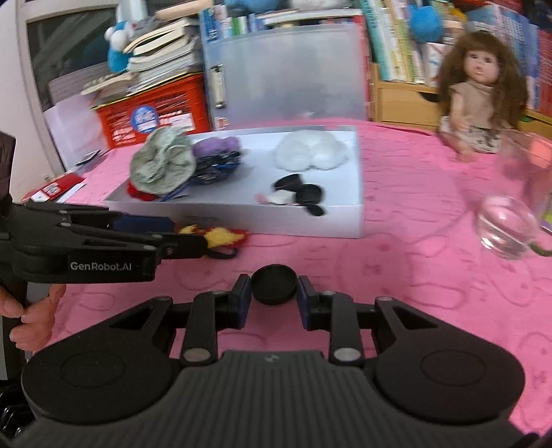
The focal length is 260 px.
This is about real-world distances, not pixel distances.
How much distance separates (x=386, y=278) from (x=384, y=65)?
0.479m

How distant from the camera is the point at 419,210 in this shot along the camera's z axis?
0.774 ft

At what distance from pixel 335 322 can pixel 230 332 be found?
0.345 ft

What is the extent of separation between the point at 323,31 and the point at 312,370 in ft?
1.736

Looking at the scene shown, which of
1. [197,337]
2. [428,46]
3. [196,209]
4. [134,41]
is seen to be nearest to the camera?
[197,337]

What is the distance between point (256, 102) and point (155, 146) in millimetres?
291

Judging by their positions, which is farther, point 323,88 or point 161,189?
point 323,88

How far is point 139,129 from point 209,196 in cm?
47.6

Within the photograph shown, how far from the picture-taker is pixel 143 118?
58.3 cm

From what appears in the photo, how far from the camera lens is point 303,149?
12.11 inches

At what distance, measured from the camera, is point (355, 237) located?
21.2cm

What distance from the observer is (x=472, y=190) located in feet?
0.824

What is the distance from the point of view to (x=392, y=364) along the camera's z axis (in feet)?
0.164

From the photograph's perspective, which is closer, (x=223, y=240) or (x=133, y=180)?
(x=223, y=240)

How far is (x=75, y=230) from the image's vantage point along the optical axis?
0.399 feet

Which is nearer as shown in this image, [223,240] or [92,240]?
[92,240]

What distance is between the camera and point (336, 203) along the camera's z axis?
259 millimetres

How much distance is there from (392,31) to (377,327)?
0.582 metres

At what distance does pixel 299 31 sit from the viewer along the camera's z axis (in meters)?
0.402

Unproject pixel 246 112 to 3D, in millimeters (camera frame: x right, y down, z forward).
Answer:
(-56, -229, 508)

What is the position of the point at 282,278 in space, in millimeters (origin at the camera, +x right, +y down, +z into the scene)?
(5, 37, 159)

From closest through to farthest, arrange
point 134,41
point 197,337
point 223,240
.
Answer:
1. point 197,337
2. point 223,240
3. point 134,41

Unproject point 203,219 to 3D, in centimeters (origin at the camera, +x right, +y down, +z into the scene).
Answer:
(-6.7, -0.1, 24.2)
